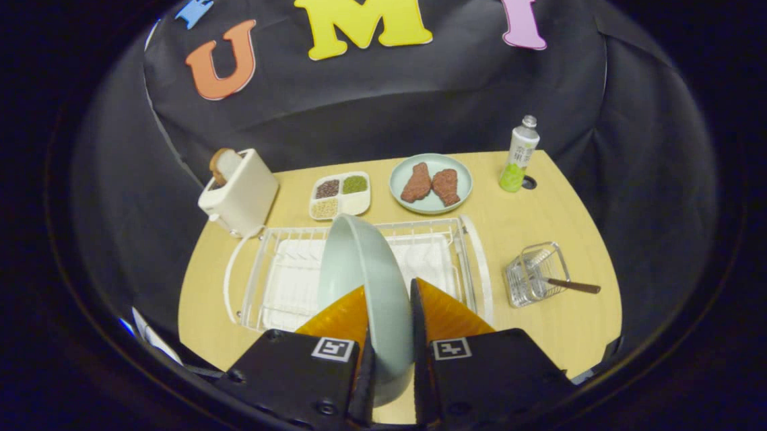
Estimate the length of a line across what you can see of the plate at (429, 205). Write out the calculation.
Real size: about 21.4 cm
Edges: (389, 184), (471, 184)
Size in pixels = 471 - 389 = 82 px
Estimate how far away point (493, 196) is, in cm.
51.3
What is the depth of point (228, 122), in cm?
55.2
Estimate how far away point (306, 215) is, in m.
0.531
